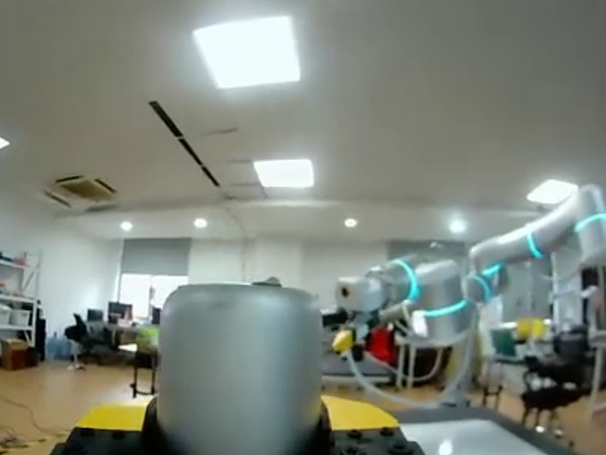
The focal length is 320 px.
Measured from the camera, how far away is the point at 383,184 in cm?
388.8

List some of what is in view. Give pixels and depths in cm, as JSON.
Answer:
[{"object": "probe", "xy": [238, 389], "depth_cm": 6.9}]

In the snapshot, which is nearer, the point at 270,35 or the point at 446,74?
the point at 270,35

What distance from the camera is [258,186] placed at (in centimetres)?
395.5

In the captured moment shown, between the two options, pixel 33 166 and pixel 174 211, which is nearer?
pixel 33 166

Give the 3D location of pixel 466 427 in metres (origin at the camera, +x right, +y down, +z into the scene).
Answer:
(0.419, 0.449, 0.582)

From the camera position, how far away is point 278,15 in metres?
1.530

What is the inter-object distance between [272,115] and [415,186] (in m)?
2.121

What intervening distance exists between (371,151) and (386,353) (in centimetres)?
293.3

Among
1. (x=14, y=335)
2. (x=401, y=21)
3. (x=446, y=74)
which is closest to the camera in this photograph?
(x=401, y=21)

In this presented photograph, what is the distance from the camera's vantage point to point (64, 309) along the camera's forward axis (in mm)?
4293

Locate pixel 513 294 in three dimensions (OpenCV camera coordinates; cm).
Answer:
(402.3, 108.5, 497.0)

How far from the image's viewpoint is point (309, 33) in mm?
1765

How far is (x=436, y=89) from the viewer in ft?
7.216

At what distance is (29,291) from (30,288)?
56mm

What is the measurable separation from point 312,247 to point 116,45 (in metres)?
4.465

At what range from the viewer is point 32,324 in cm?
323.8

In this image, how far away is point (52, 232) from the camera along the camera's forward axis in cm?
417.6
